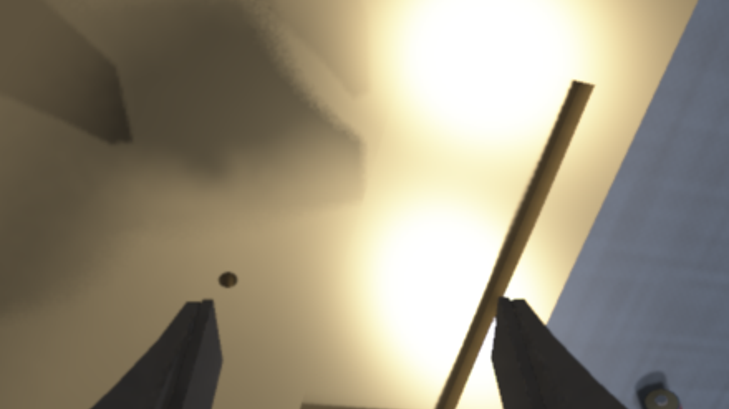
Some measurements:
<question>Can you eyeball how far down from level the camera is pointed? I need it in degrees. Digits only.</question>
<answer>61</answer>
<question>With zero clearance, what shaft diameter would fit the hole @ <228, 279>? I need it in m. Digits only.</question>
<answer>0.004</answer>
